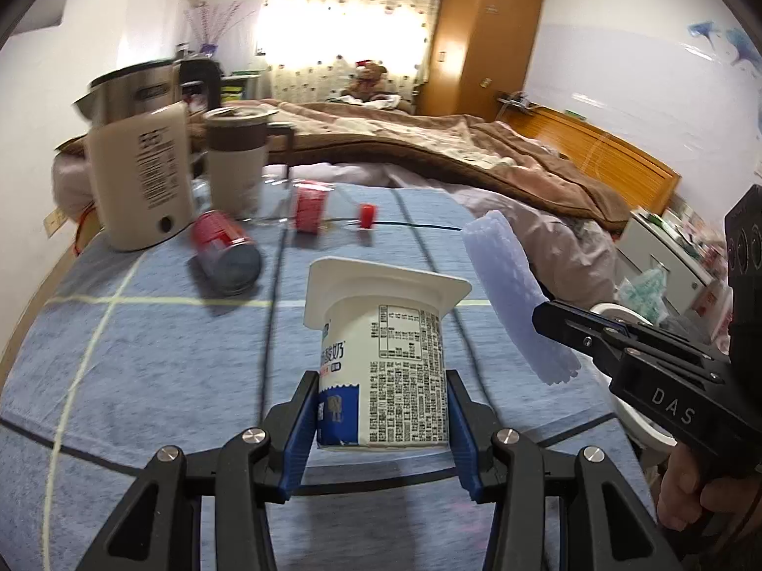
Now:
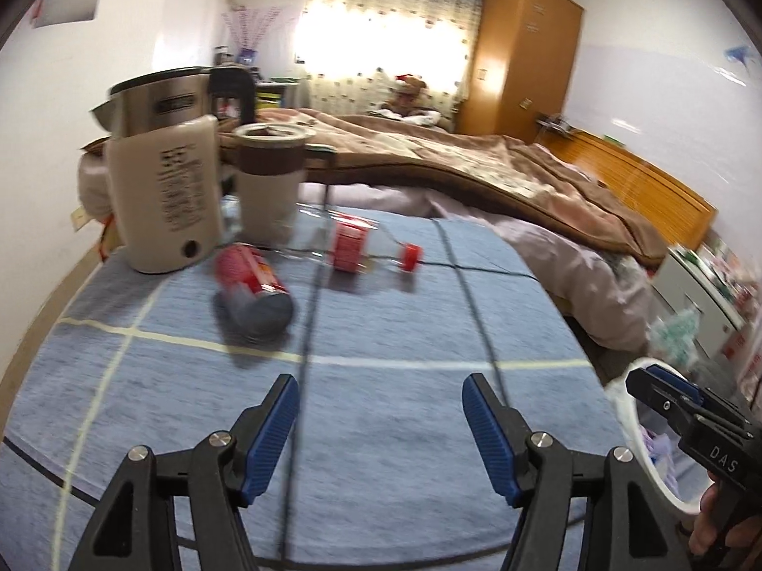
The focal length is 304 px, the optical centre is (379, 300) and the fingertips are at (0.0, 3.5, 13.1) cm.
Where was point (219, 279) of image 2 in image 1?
[194, 244]
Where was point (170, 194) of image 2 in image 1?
[147, 173]
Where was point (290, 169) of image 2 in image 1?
[254, 145]
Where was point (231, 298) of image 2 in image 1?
[205, 257]
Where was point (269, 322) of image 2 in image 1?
[240, 275]
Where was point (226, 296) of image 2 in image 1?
[201, 257]
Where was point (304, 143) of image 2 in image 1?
[267, 122]
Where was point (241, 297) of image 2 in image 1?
[214, 252]
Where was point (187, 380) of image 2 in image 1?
[168, 331]
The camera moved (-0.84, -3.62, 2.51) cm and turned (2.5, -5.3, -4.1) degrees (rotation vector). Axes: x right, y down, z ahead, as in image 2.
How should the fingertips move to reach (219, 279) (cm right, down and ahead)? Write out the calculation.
In image 1: (194, 244)
Lens distortion: too large to triangulate
Depth by eye ~ 23.3 cm
Right of the camera ~ -13.5 cm
Down from the camera ~ -1.8 cm
From the fingertips = (right, down, depth) - fingertips = (-13.5, -1.8, 23.3) - (0.0, 3.5, 13.1) = (-13.5, -5.3, 10.2) cm
Between the fingers? no
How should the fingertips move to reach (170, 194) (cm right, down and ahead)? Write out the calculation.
In image 1: (147, 173)
Lens distortion: too large to triangulate
Depth by eye ~ 23.3 cm
Right of the camera ~ -20.4 cm
Down from the camera ~ -10.4 cm
From the fingertips = (right, down, depth) - fingertips = (-20.4, -10.4, 23.3) - (0.0, 3.5, 13.1) = (-20.4, -13.9, 10.2) cm
Between the fingers? no
